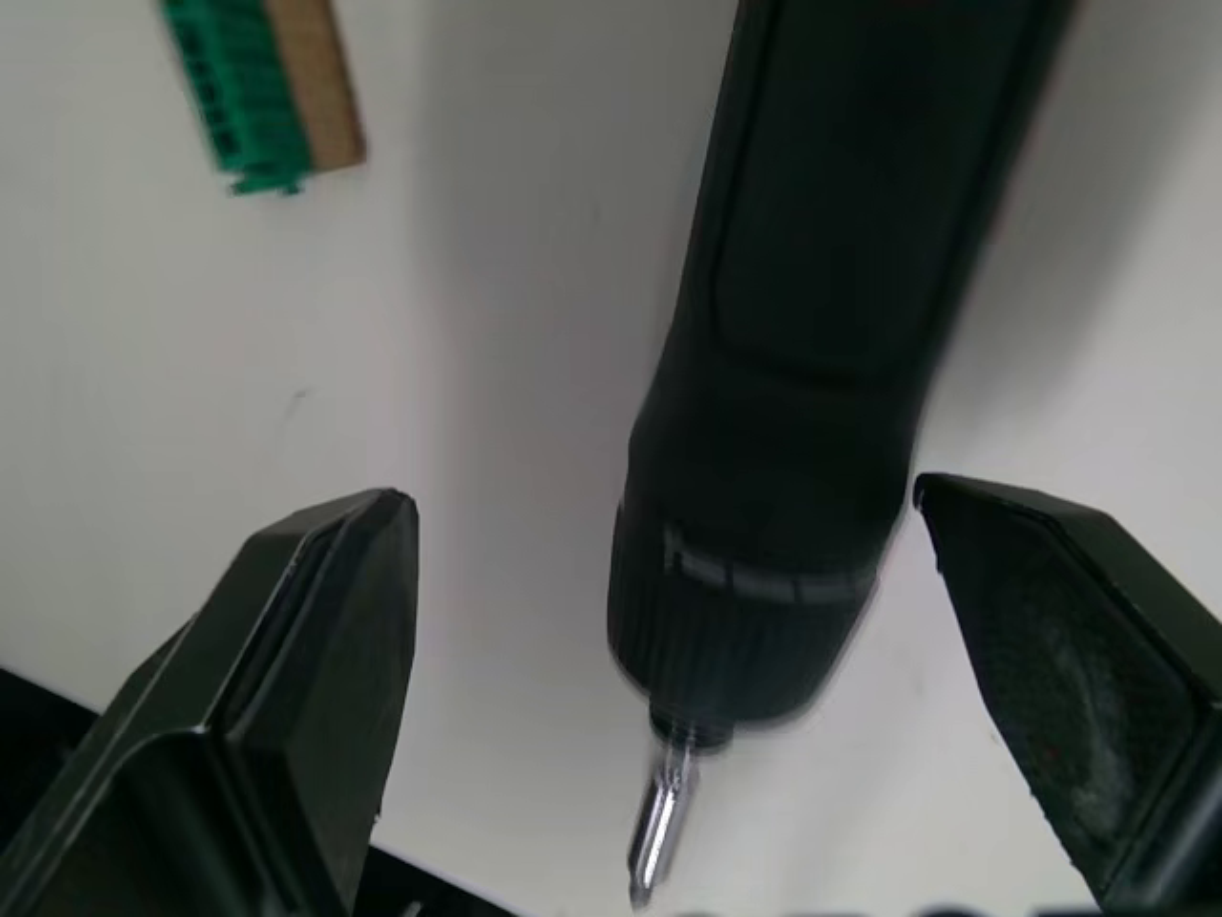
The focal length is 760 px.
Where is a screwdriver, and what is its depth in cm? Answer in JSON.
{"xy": [783, 373], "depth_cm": 8.9}
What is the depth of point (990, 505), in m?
0.09
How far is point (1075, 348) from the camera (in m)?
0.11
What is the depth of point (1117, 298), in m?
0.11
